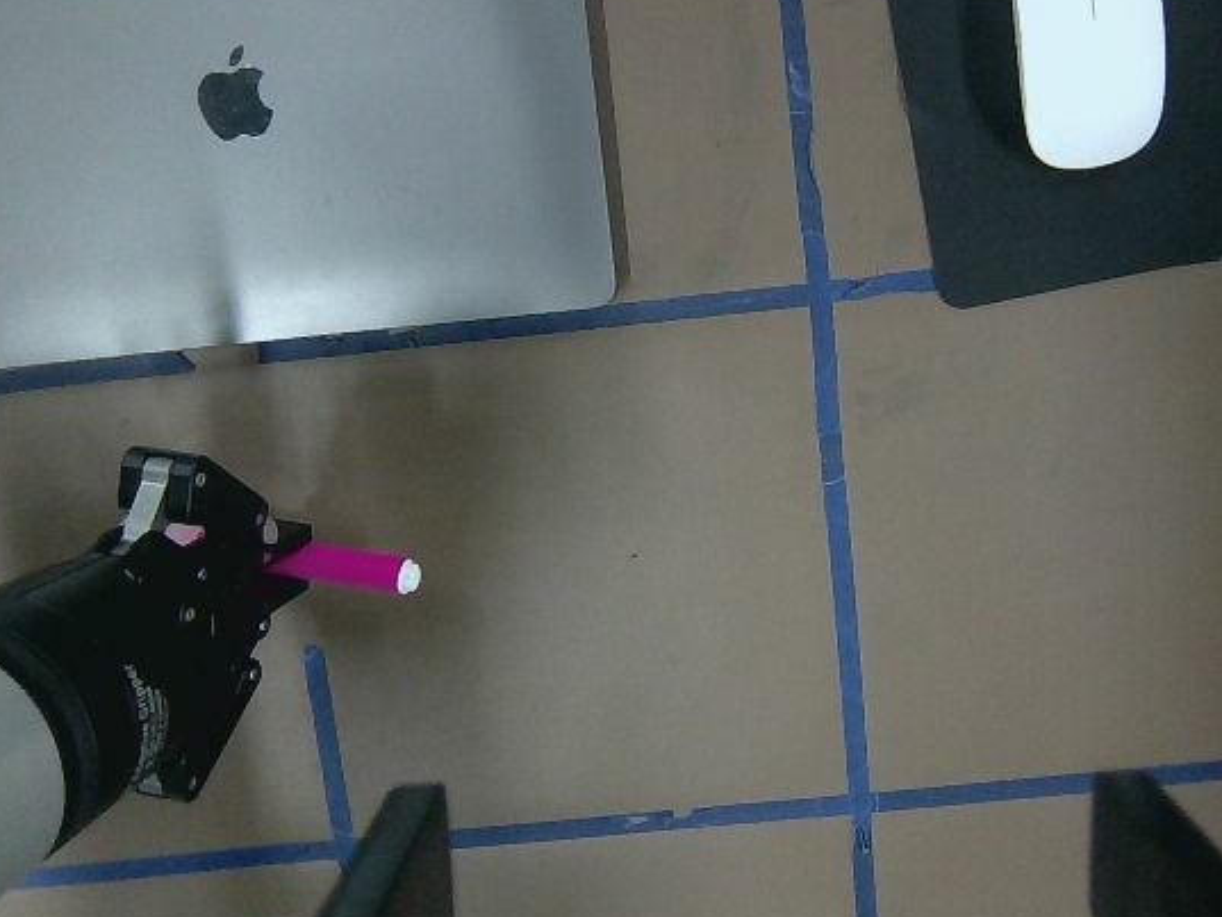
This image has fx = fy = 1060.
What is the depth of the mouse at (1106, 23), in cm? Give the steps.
Physical size ~ 6.0 cm
Opposite edges: (1015, 31), (1164, 19)
Apparent size = sqrt((1164 - 1015)**2 + (31 - 19)**2) = 149 px
Distance = focal length * physical size / apparent size = 1060 * 6.0 / 149 = 42.7 cm
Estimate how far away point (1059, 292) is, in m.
0.46
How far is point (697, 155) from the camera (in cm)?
45.3
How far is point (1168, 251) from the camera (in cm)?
45.5
